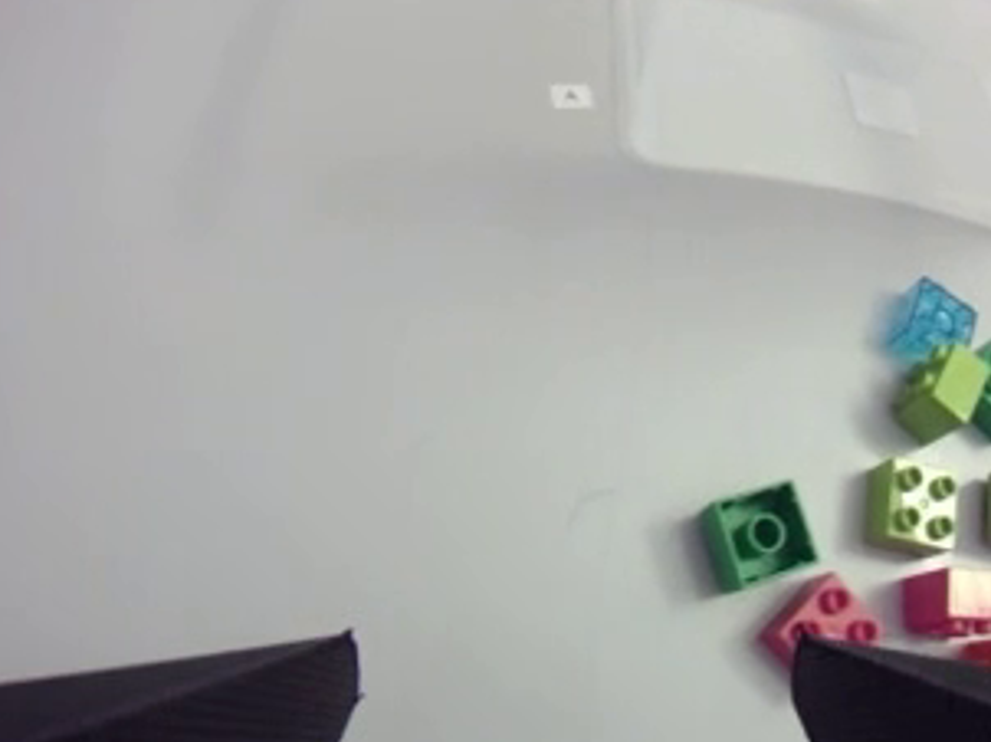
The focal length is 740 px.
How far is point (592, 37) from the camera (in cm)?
32.8
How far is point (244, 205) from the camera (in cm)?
27.9
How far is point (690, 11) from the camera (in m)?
0.212
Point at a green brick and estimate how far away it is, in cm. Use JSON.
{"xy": [753, 526], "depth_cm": 25.9}
